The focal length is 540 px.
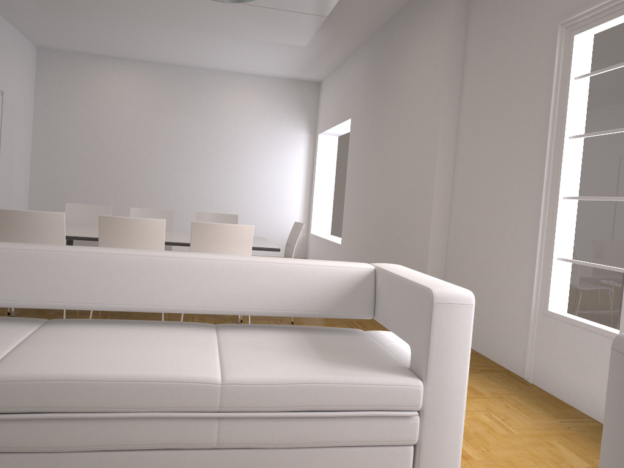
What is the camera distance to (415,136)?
568 cm

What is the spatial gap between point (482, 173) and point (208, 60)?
6444 millimetres

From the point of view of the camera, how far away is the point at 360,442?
198cm

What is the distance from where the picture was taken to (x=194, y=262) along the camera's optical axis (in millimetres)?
2459

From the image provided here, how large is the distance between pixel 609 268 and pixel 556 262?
1.55 feet

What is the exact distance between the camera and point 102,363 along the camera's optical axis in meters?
1.87

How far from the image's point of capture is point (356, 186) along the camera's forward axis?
25.2 feet

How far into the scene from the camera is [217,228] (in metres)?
4.07

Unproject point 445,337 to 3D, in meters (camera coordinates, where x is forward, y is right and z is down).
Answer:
(2.02, 0.50, 0.43)

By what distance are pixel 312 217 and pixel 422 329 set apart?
8.53 m

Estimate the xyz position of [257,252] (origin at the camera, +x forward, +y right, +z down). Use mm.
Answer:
(10618, -1072, 588)

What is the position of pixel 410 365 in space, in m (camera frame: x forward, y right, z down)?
(2.15, 0.39, 0.57)

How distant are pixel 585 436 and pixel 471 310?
57.6 inches

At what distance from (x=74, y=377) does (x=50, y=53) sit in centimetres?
951

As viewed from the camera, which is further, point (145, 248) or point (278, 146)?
point (278, 146)

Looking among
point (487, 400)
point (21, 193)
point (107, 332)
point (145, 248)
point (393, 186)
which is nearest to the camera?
point (107, 332)

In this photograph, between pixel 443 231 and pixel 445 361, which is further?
pixel 443 231

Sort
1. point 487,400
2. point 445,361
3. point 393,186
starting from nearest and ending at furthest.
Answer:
point 445,361 < point 487,400 < point 393,186

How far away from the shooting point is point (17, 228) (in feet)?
12.5

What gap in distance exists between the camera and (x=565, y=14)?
12.1 feet

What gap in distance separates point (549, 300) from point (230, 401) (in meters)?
2.61

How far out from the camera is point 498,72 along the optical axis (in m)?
4.48
